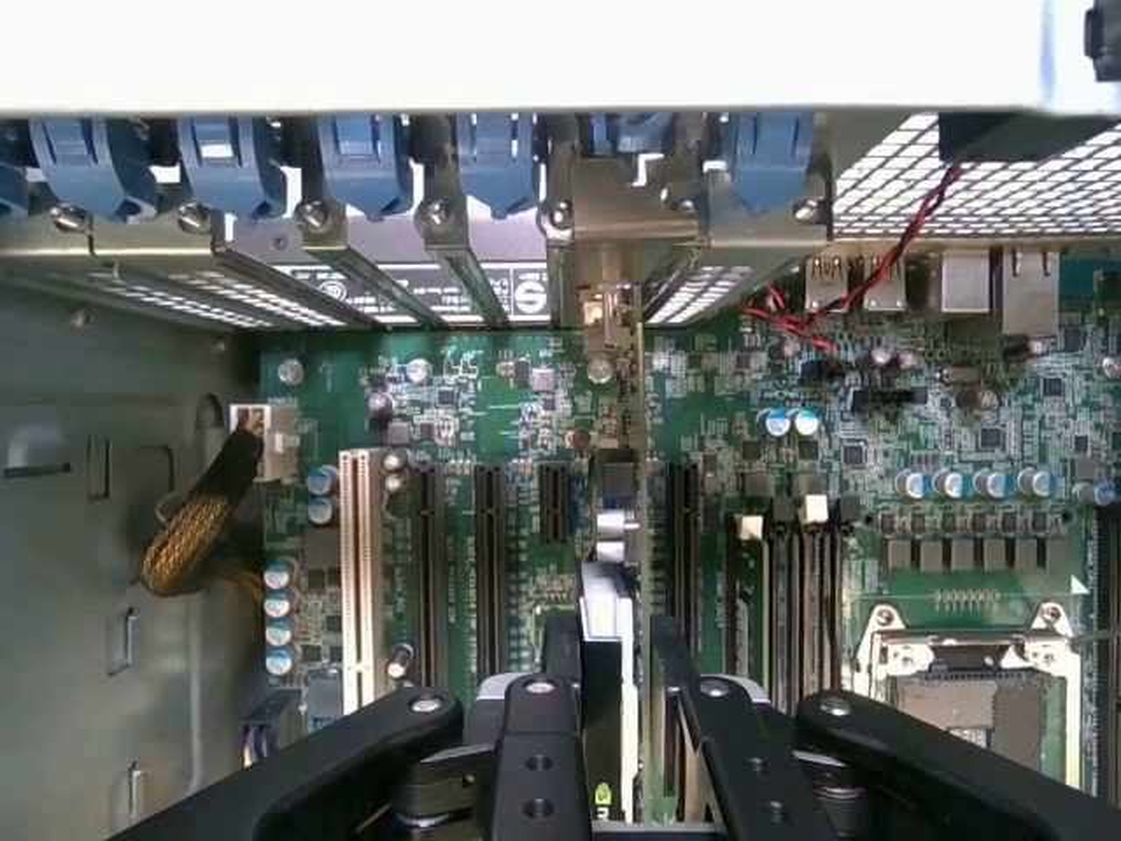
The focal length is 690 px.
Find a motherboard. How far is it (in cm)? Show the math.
Position in the image: (873, 507)
Edges: (267, 525), (1100, 525)
Size in the image = 1100 - 267 = 833 px
True size ≈ 27.5 cm
Depth = focal length · true size / size in the image = 690 · 27.5 / 833 = 22.8 cm
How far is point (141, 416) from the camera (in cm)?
17.3
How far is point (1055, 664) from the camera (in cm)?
22.1
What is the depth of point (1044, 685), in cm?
22.4
